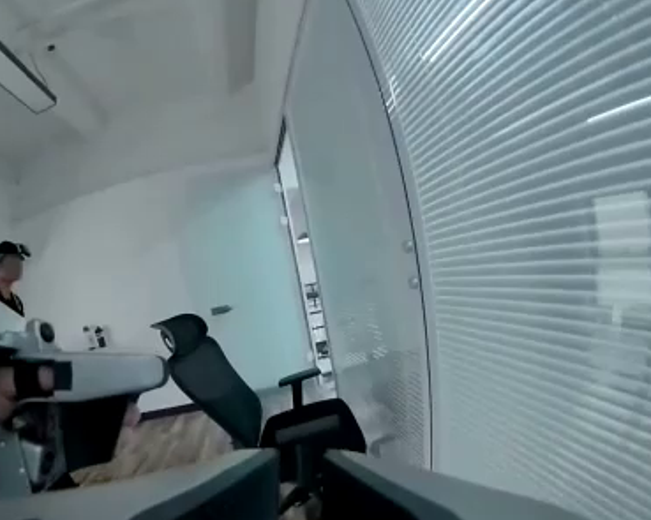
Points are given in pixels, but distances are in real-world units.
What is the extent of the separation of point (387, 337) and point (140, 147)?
3.034m

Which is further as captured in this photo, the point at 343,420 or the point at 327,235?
the point at 327,235

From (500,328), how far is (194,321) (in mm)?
1200

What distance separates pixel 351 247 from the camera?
3.785ft

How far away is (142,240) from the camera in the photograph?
2.295m

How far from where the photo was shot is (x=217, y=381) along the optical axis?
3.339 ft

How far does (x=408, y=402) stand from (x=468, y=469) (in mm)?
316

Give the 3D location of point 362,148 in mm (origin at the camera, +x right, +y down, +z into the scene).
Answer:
(129, -390, 933)

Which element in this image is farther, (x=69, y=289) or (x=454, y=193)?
(x=69, y=289)

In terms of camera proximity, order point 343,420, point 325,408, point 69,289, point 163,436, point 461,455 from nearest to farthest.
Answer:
point 461,455 → point 343,420 → point 325,408 → point 163,436 → point 69,289

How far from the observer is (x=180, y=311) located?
7.493ft

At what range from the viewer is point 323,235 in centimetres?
150.9

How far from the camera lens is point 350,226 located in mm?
1138

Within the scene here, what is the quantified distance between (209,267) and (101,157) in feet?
5.756

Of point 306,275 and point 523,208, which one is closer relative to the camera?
point 523,208

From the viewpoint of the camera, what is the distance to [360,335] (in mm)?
1188

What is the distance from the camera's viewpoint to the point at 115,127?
7.894 feet

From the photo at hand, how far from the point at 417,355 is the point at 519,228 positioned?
0.484m

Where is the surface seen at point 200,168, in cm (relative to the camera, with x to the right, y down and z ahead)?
(-123.3, -96.5, 254.9)

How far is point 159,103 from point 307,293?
2.700m

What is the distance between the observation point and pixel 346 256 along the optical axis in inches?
48.18

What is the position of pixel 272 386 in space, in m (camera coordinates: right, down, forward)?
(-0.524, 1.245, 2.387)

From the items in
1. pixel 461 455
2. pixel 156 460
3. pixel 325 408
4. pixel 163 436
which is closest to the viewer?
pixel 461 455
